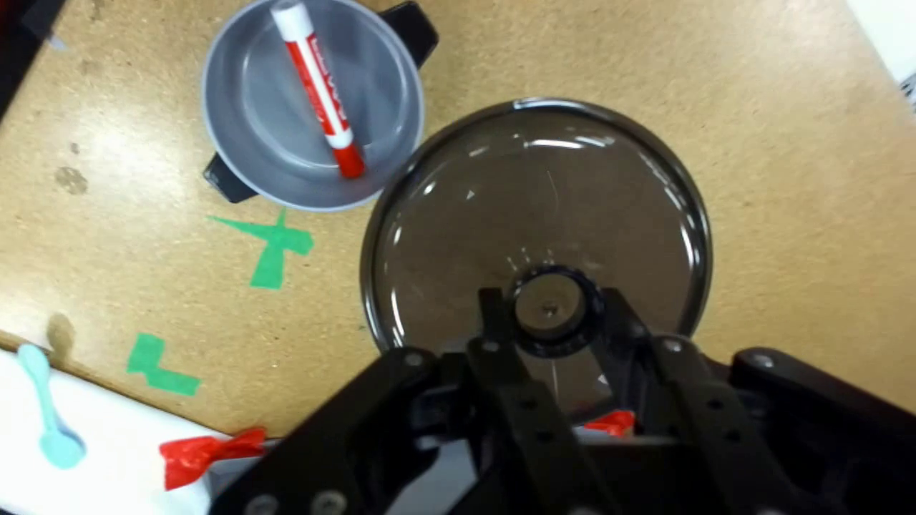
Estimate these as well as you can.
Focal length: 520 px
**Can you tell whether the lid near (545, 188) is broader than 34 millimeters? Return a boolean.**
True

